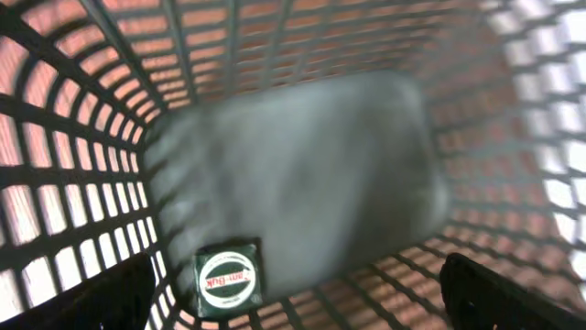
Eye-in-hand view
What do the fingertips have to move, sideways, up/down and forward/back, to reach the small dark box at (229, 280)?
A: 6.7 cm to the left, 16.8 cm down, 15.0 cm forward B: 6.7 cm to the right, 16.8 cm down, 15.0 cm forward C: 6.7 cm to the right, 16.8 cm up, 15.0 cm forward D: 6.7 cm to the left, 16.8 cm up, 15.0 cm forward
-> A: 6.7 cm to the left, 16.8 cm down, 15.0 cm forward
